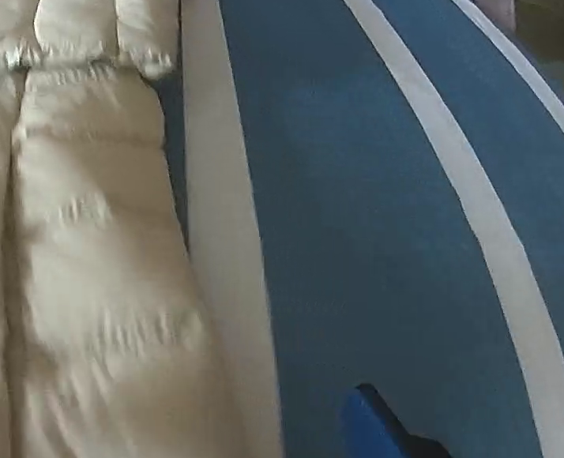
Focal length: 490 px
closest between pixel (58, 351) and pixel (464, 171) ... pixel (58, 351)
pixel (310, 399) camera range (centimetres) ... 16.0
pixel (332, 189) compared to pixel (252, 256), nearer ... pixel (252, 256)
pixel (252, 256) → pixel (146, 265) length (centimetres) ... 6.0
